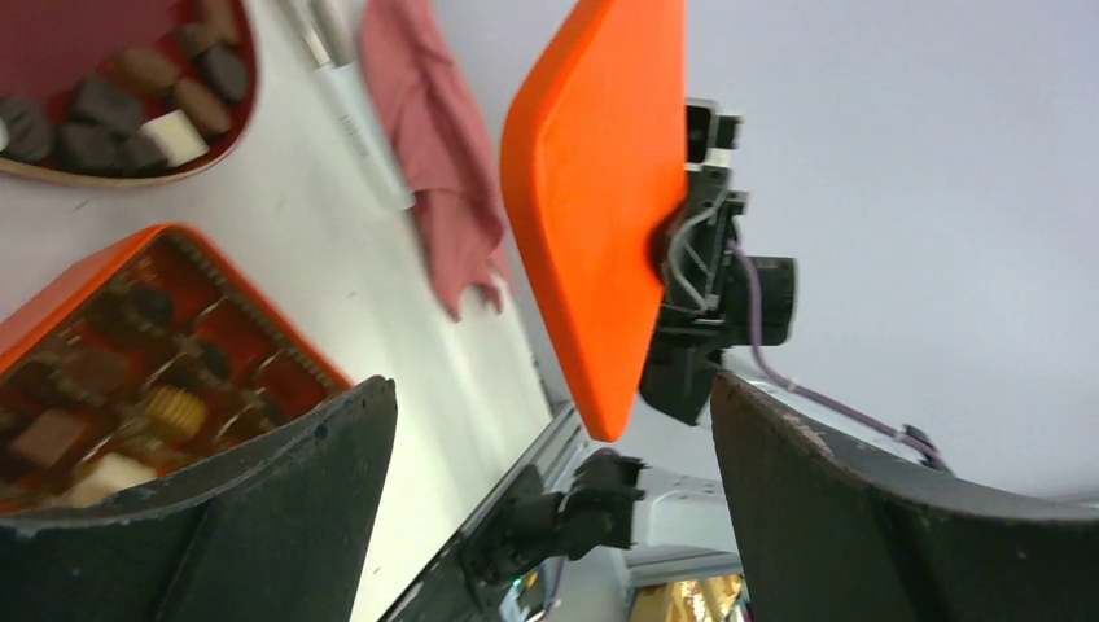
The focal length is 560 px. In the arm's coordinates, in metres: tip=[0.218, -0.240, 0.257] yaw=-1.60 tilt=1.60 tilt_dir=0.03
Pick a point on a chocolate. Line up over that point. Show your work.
Chocolate: at (29, 128)
Where the gripper would land: (18, 548)
Gap right in the picture ≈ -0.103 m
Gap up in the picture ≈ 0.155 m
Picture right, in the arm's axes = (cos(yaw), sin(yaw)) = (cos(-1.60), sin(-1.60)) = (-0.029, -1.000)
Picture up, in the arm's axes = (-sin(yaw), cos(yaw)) = (1.000, -0.029)
Move = gap right × picture right + gap up × picture up = -0.103 × (-0.029, -1.000) + 0.155 × (1.000, -0.029) = (0.158, 0.099) m
New position = tip + move = (0.218, -0.240) + (0.158, 0.099) = (0.376, -0.141) m
Length of the move = √(0.158² + 0.099²) = 0.186 m
Already lined up (within 0.02 m)? 0.186 ≥ 0.02, so no
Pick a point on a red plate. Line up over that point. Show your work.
Red plate: at (62, 35)
Where the gripper would land: (18, 548)
Gap right in the picture ≈ -0.125 m, ignoring height (the point only appears right of the landing spot because of the viewpoint)
Gap up in the picture ≈ 0.228 m
Picture right, in the arm's axes = (cos(yaw), sin(yaw)) = (cos(-1.60), sin(-1.60)) = (-0.029, -1.000)
Picture up, in the arm's axes = (-sin(yaw), cos(yaw)) = (1.000, -0.029)
Move = gap right × picture right + gap up × picture up = -0.125 × (-0.029, -1.000) + 0.228 × (1.000, -0.029) = (0.232, 0.118) m
New position = tip + move = (0.218, -0.240) + (0.232, 0.118) = (0.450, -0.122) m
Length of the move = √(0.232² + 0.118²) = 0.260 m
Already lined up (within 0.02 m)? 0.260 ≥ 0.02, so no
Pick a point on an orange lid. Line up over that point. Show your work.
Orange lid: at (592, 149)
Where the gripper would land: (18, 548)
Gap right in the picture ≈ -0.010 m, ignoring height (the point only appears right of the landing spot because of the viewpoint)
Gap up in the picture ≈ 0.086 m
Picture right, in the arm's axes = (cos(yaw), sin(yaw)) = (cos(-1.60), sin(-1.60)) = (-0.029, -1.000)
Picture up, in the arm's axes = (-sin(yaw), cos(yaw)) = (1.000, -0.029)
Move = gap right × picture right + gap up × picture up = -0.010 × (-0.029, -1.000) + 0.086 × (1.000, -0.029) = (0.086, 0.008) m
New position = tip + move = (0.218, -0.240) + (0.086, 0.008) = (0.304, -0.232) m
Length of the move = √(0.086² + 0.008²) = 0.086 m
Already lined up (within 0.02 m)? 0.086 ≥ 0.02, so no
